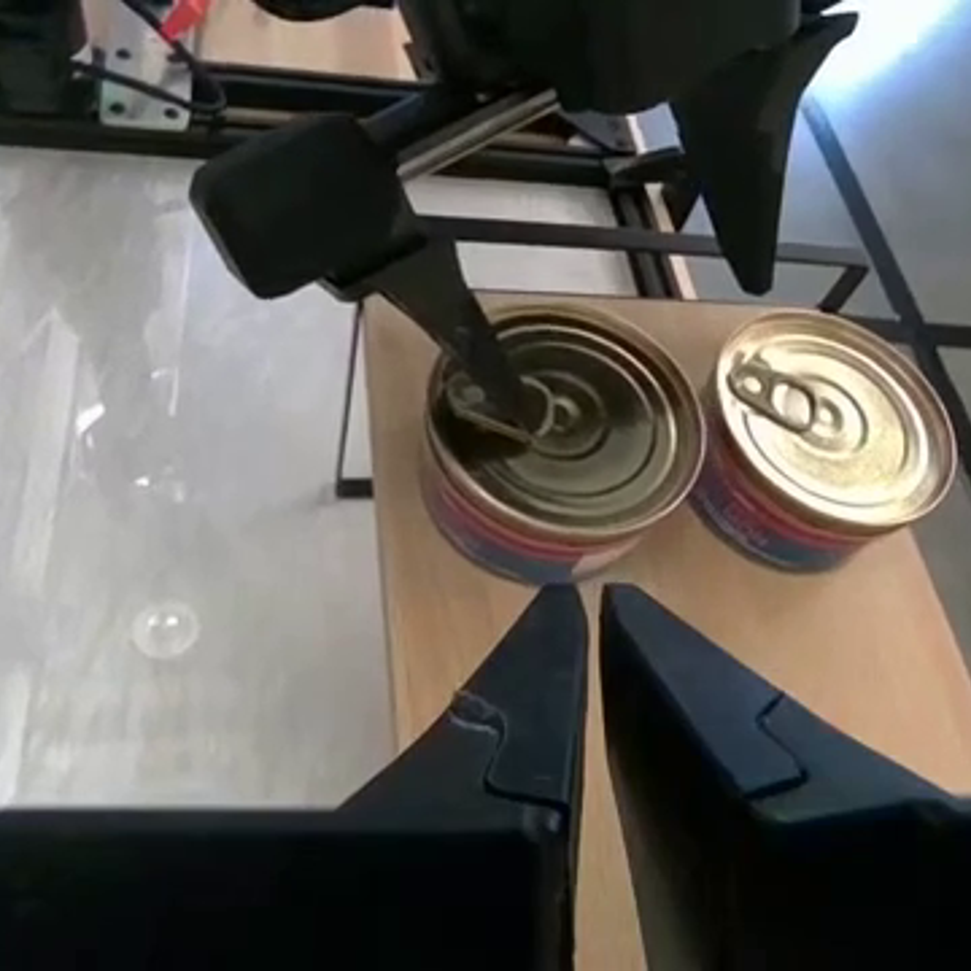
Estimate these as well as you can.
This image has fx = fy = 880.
Measured across, the gold-lidded tin at <832, 449> comes to 9.0 cm.
Seen from the camera, the gold-lidded tin at <832, 449> lies at a depth of 28.0 cm.
